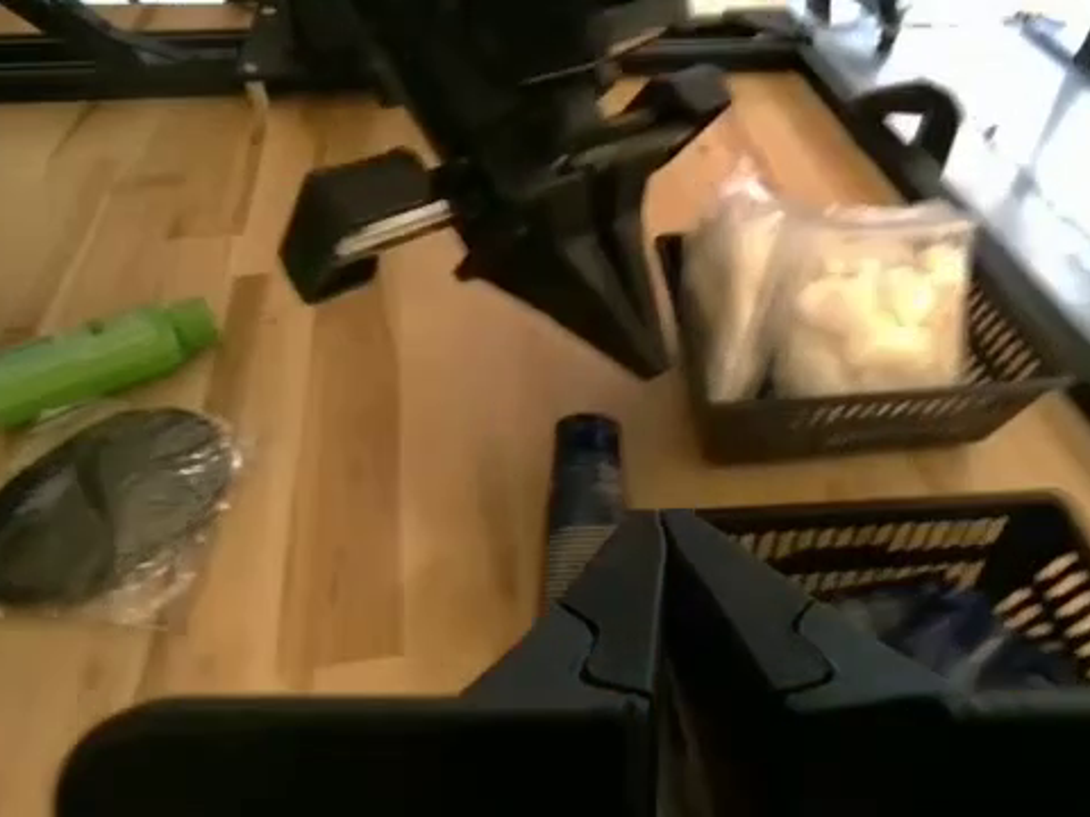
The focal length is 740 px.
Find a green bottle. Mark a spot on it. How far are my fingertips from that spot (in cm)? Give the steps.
Where the fingertips would meet: at (672, 535), depth ≈ 10.9 cm
Green bottle: at (32, 377), depth ≈ 30.9 cm
Forward = object depth - fingertip depth = 30.9 - 10.9 = 20.0 cm
Right of the fingertips ≈ -25.1 cm
Down from the fingertips ≈ -3.2 cm
Distance = √(forward² + right² + down²) = √(20.0² + (-25.1)² + (-3.2)²) = 32.3 cm
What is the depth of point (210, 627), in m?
0.263
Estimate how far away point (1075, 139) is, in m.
2.385
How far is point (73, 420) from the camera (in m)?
0.320
